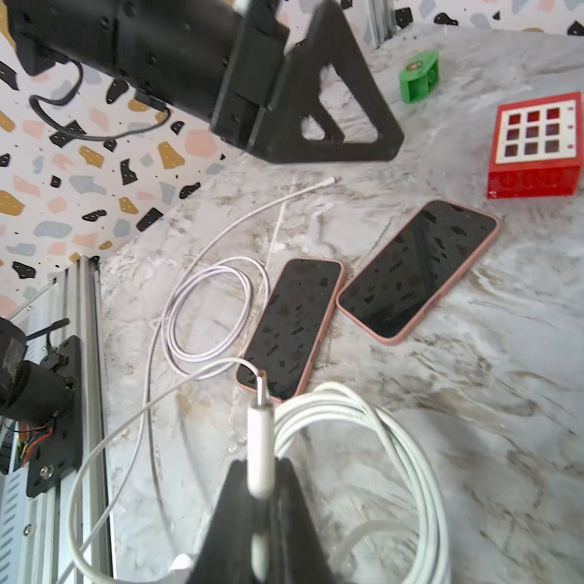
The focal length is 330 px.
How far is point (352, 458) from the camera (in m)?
0.250
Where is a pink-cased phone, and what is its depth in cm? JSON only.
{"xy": [397, 339], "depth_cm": 28.0}
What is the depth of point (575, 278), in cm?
25.0
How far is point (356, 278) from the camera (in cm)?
32.9
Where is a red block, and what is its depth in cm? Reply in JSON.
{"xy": [537, 161], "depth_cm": 28.4}
